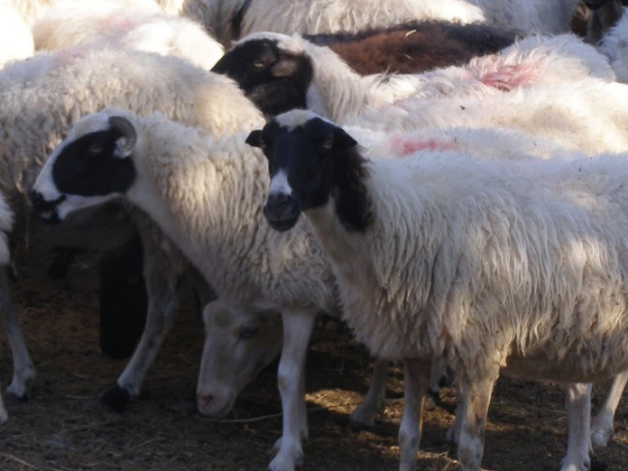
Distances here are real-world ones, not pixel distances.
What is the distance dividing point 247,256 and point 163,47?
1680 mm

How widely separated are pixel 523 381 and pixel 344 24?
94.6 inches

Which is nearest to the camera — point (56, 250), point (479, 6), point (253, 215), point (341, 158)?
point (341, 158)

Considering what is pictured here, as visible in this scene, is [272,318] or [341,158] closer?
[341,158]

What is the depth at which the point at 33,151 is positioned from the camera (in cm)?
539

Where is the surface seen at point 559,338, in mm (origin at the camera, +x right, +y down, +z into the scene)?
(733, 307, 4248)

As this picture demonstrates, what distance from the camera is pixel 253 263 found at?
4.99m

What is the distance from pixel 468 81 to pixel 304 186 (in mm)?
2055

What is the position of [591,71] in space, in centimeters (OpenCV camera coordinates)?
(122, -72, 621)

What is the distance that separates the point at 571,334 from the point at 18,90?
96.5 inches

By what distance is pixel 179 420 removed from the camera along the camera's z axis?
17.1 feet

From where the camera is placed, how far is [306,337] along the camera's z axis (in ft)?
16.4

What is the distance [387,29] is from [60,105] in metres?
2.09

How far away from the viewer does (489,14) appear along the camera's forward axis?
7.80 metres

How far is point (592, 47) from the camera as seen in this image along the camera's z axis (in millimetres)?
6630

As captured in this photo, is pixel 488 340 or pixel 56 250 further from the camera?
pixel 56 250

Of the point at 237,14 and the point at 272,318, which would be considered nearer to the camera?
the point at 272,318

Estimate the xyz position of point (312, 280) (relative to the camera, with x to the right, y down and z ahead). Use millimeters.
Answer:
(-5, 156, 4921)

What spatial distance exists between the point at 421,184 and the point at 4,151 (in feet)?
6.18

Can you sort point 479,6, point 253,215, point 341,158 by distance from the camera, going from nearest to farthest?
point 341,158 < point 253,215 < point 479,6

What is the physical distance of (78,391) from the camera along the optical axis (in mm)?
5407

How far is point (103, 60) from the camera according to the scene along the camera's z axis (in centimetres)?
560

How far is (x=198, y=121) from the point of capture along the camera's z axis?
217 inches
